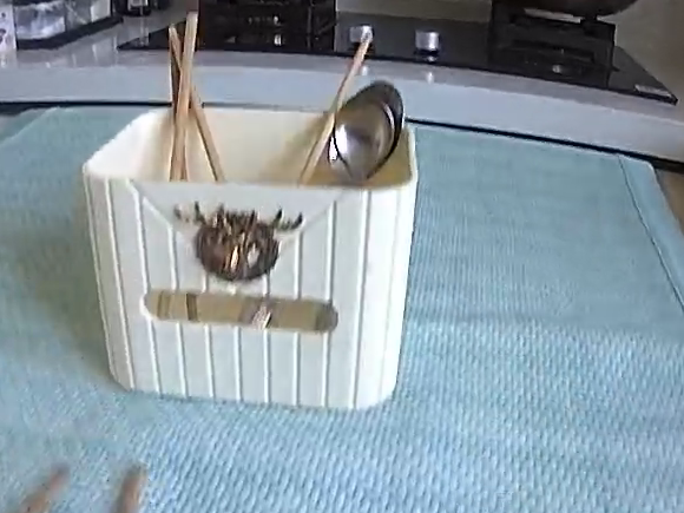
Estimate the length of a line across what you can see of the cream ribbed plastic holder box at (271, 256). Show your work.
Real span ~ 15.5 cm
Edge pixels: (91, 241), (408, 268)
Span in pixels = sqrt((408 - 91)**2 + (268 - 241)**2) = 318 px
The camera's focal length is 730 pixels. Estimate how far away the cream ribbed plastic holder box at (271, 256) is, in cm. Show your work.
Depth = focal length * real span / span in pixels = 730 * 15.5 / 318 = 35.6 cm
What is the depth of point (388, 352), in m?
0.372
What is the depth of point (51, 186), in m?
0.655
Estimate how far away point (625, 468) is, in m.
0.350
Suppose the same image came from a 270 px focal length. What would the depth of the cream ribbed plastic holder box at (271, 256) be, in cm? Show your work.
Depth = focal length * real span / span in pixels = 270 * 15.5 / 318 = 13.2 cm
